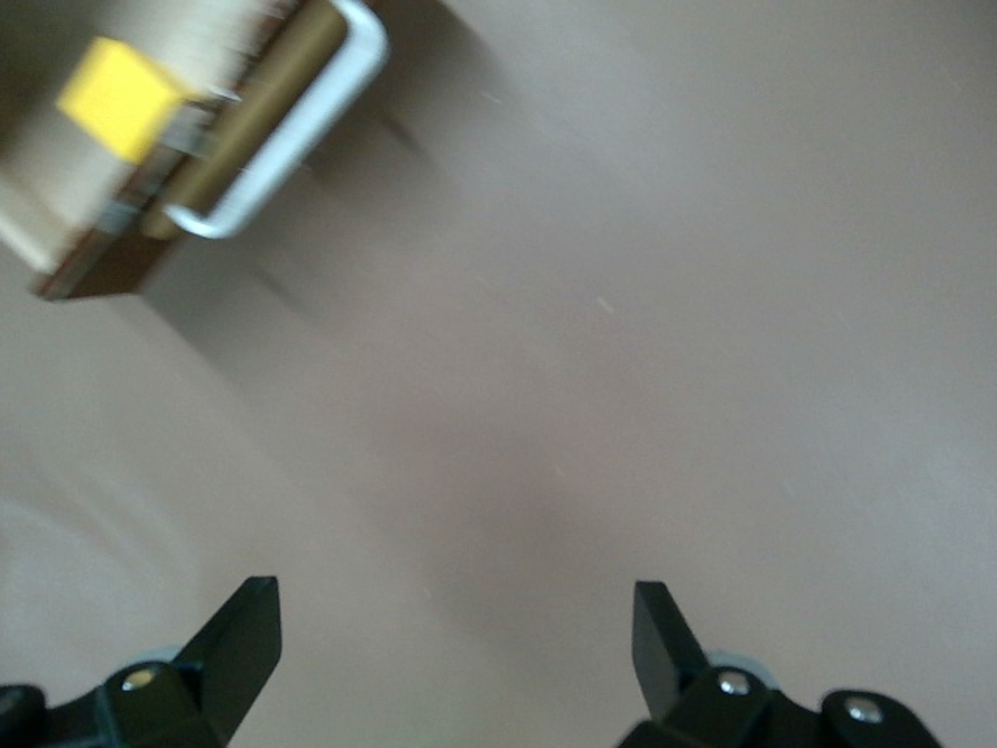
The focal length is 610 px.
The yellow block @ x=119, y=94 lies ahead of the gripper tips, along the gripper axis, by 0.201 meters.
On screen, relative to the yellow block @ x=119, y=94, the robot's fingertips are lower.
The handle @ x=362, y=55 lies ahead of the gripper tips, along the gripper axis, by 0.208 meters.
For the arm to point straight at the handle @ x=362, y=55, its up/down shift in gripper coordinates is 0.222 meters up.
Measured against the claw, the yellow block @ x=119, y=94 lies left.
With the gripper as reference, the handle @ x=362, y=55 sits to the left.
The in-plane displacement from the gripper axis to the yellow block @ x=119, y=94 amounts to 0.205 meters left and 0.198 meters up.
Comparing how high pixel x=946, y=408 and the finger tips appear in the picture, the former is higher.
